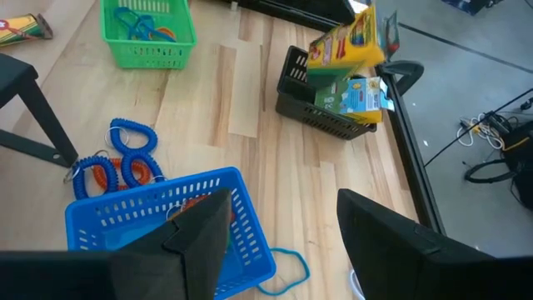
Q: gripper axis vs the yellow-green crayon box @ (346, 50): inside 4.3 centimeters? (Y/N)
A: N.
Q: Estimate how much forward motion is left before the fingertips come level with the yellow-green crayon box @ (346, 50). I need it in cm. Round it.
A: 25
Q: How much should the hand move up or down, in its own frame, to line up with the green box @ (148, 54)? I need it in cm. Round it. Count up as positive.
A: 5
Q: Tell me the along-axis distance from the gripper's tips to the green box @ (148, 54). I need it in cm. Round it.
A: 28
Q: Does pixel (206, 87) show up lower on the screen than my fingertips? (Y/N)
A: N.
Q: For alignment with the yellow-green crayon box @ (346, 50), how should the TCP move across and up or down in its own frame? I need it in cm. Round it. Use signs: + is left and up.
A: -9, 6
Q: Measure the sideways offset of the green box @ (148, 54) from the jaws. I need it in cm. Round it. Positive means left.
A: 17
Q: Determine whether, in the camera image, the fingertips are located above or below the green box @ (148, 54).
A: Below.
